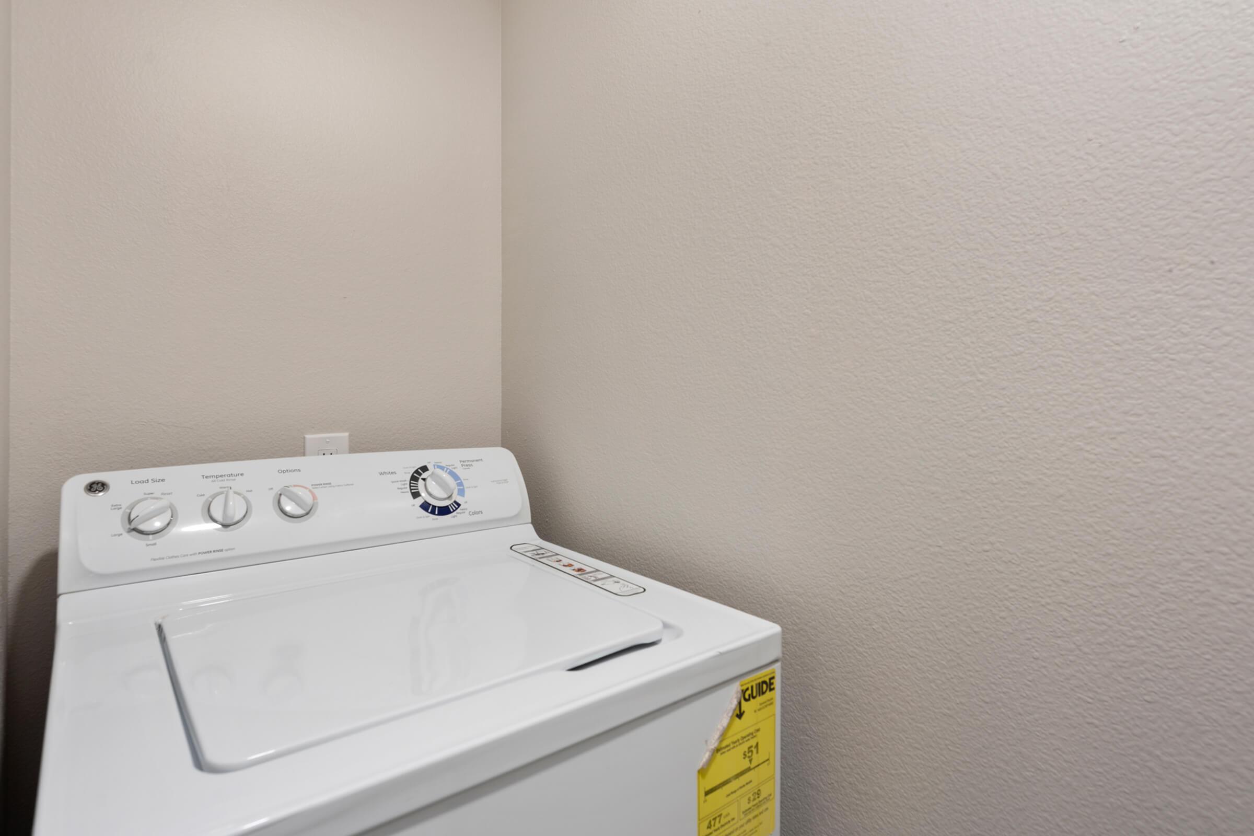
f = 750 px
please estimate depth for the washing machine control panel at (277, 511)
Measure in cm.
Approximately 98 cm
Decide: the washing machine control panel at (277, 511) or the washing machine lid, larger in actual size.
The washing machine control panel
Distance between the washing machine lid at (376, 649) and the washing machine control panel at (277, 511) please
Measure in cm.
Approximately 35 cm
